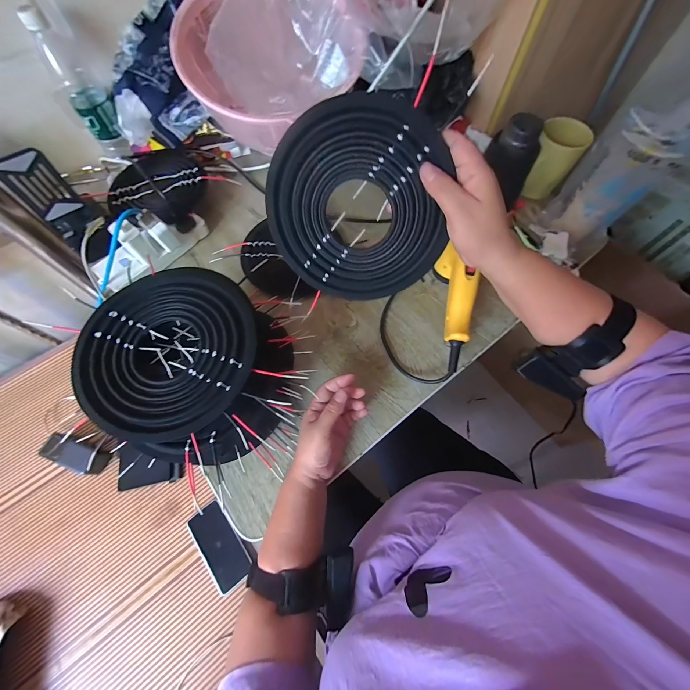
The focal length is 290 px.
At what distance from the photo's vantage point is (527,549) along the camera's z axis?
0.21m

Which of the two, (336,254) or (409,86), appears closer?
(336,254)

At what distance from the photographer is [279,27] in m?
0.54

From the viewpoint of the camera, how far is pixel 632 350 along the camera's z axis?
26.8cm

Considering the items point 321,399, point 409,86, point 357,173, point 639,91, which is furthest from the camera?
point 639,91

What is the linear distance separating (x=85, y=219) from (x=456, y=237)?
23.69 inches

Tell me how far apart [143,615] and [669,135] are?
1.20 metres

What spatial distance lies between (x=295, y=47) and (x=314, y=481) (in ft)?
2.44

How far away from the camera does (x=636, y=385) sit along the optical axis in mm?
248

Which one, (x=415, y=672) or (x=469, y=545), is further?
(x=469, y=545)

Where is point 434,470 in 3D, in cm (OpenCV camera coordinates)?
(14.6, 20.6, 48.1)

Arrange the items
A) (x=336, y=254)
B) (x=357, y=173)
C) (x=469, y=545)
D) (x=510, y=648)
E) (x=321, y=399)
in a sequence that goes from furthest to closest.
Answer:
1. (x=321, y=399)
2. (x=336, y=254)
3. (x=357, y=173)
4. (x=469, y=545)
5. (x=510, y=648)

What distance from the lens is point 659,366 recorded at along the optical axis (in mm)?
236

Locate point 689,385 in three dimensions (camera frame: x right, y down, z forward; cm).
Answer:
(26.3, 3.1, 22.3)

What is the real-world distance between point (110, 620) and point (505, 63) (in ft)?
4.30

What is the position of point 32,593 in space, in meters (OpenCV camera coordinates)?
(-0.627, 0.499, 0.587)

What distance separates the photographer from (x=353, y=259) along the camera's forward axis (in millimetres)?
322

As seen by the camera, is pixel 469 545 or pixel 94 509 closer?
pixel 469 545

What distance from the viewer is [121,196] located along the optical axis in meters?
0.54

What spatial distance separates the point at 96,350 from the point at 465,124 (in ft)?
2.55

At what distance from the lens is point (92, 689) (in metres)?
0.55

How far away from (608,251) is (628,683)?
1.00m

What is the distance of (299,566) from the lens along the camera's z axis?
30.8 centimetres
